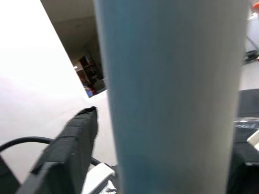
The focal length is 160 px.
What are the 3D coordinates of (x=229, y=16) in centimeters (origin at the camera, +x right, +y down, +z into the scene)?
(3.2, -2.5, 5.2)

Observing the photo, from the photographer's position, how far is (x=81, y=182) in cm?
7.3

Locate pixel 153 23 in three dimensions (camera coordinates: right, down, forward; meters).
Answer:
(0.007, -0.020, 0.046)

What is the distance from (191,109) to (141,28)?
0.03 m

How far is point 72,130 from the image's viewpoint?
0.246ft

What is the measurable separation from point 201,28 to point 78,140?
0.204 feet

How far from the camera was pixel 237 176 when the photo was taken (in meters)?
0.06

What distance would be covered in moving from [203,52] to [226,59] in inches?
0.43

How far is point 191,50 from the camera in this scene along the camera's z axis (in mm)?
47

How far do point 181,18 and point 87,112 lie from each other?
76 mm

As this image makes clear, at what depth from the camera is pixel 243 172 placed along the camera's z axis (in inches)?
2.39

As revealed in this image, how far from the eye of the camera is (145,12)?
0.152ft

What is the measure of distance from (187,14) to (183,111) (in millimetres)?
29

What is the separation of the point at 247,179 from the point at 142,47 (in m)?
0.06

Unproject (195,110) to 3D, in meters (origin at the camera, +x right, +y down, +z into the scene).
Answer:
(0.021, 0.005, 0.054)

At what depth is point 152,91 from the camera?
5.2 cm

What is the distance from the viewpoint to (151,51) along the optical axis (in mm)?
48

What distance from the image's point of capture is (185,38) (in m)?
0.05
